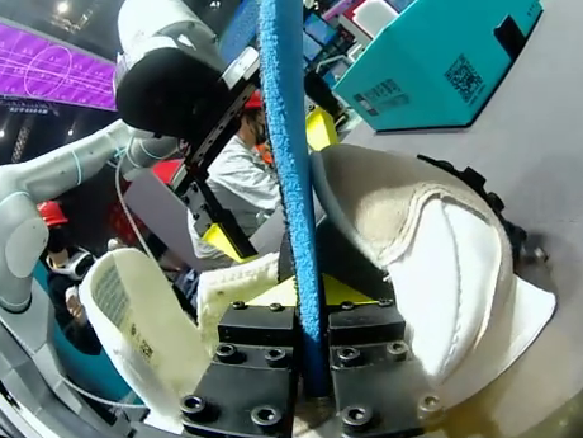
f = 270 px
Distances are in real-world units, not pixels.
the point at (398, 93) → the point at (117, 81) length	0.329 metres
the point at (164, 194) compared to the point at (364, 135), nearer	the point at (364, 135)
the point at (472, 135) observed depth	0.222 metres
